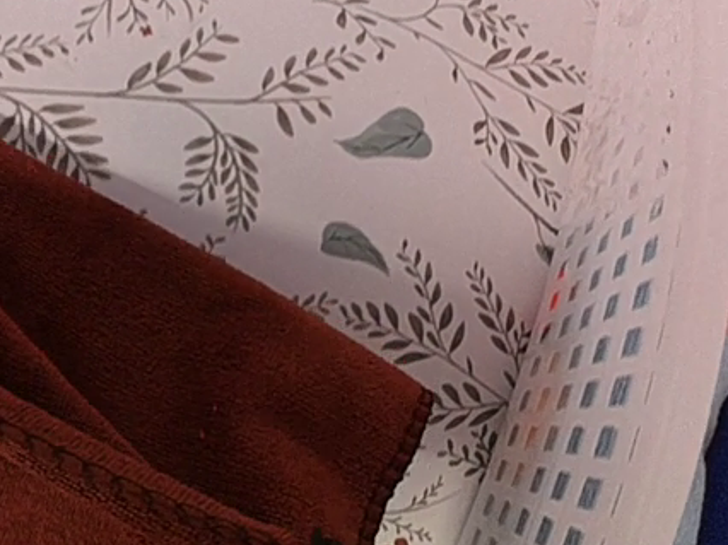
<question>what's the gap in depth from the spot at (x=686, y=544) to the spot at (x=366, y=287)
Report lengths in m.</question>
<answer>0.055</answer>
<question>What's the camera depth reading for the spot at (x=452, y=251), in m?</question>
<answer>0.186</answer>
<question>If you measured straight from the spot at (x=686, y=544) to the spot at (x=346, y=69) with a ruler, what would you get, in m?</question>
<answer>0.171</answer>
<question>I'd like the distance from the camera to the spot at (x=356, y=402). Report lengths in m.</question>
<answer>0.149</answer>
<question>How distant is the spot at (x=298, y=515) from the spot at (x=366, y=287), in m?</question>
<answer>0.069</answer>
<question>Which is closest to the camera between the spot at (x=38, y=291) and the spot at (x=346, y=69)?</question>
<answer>spot at (x=38, y=291)</answer>
